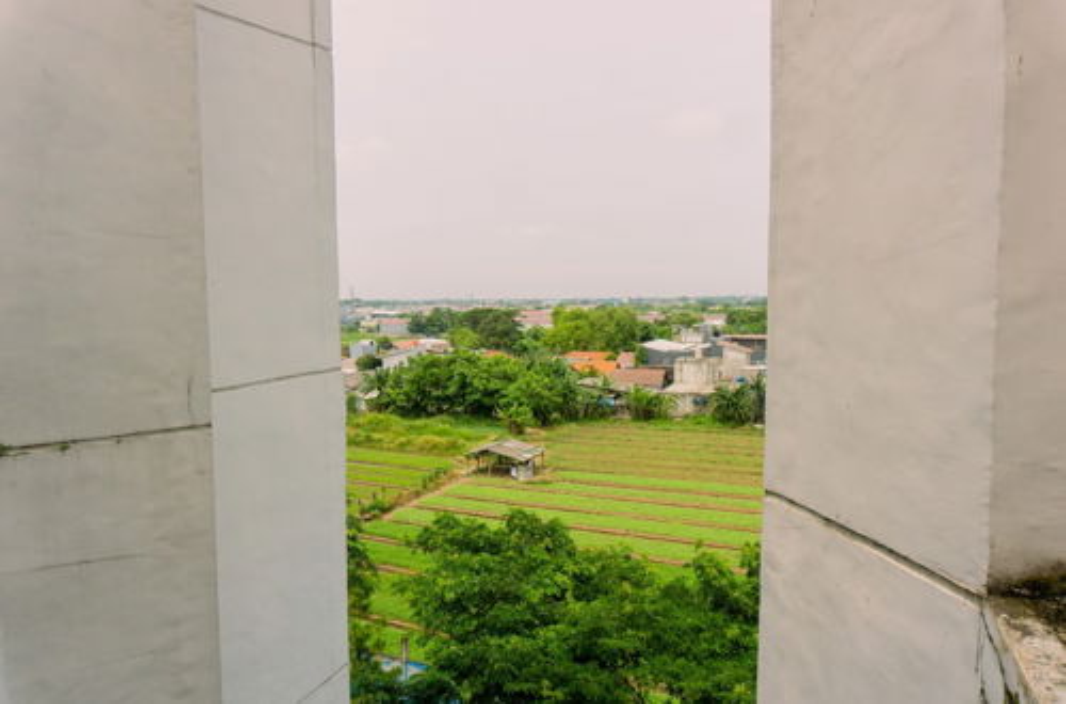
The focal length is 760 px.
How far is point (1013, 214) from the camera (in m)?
2.112
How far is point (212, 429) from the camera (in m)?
2.483
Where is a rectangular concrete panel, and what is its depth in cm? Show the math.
Position in the image: (267, 203)
Endpoints: (254, 28), (276, 374)
Size in the image = √((276 - 254)² + (374 - 28)²) = 347 px
Physical size ≈ 115.0 cm
Distance from the camera = focal length · physical size / size in the image = 760 · 115.0 / 347 = 251.9 cm
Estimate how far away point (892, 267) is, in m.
2.177
